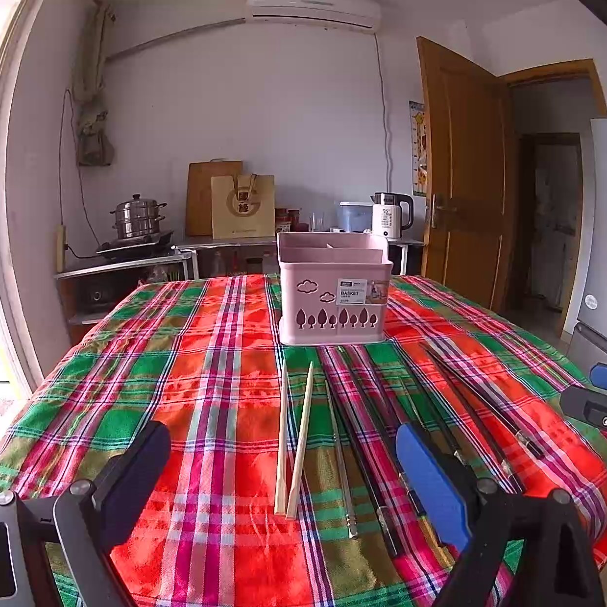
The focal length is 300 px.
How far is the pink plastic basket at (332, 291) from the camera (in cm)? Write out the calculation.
Real size ≈ 13.8 cm
Edges: (282, 290), (388, 287)
Apparent size = √((388 - 282)² + (290 - 287)²) = 106 px
Depth = focal length × real size / apparent size = 300 × 13.8 / 106 = 39.1 cm
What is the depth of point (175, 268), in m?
1.33
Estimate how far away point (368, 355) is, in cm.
36.4
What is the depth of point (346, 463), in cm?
21.5
